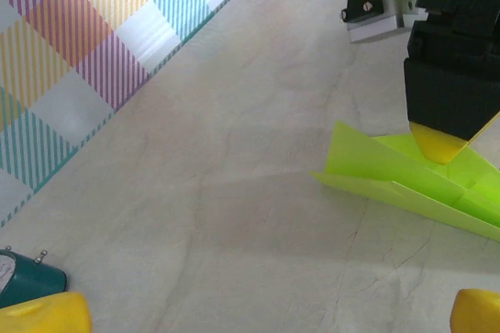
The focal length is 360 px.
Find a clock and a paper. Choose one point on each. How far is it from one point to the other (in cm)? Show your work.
Clock: pixel (13, 279), depth ~ 31.7 cm
Paper: pixel (466, 194), depth ~ 23.5 cm
Gap across the image ~ 36.5 cm
Depth gap = 31.7 - 23.5 = 8.2 cm
Total distance = sqrt(gap across the image**2 + depth gap**2) = sqrt(36.5**2 + 8.2**2) = 37.4 cm
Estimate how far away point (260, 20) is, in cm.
55.6
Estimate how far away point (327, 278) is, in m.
0.258
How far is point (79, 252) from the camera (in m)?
0.393
